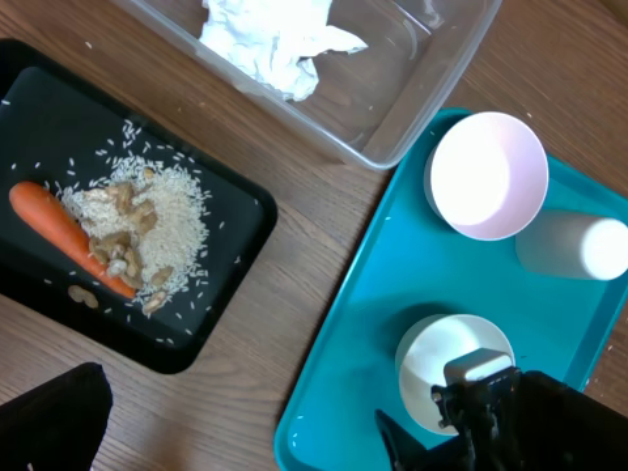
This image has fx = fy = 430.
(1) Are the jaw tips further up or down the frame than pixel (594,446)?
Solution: Up.
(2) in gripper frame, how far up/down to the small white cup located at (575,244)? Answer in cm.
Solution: Down 10.4 cm.
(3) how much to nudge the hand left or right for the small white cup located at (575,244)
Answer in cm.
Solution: Right 24.0 cm.
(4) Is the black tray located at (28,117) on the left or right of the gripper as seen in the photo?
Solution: Left.
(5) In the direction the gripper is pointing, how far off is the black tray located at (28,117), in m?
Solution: 0.307 m.
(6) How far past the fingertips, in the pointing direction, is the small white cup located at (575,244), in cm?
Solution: 27.5 cm.
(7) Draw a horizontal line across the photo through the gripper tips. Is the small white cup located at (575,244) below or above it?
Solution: Above.
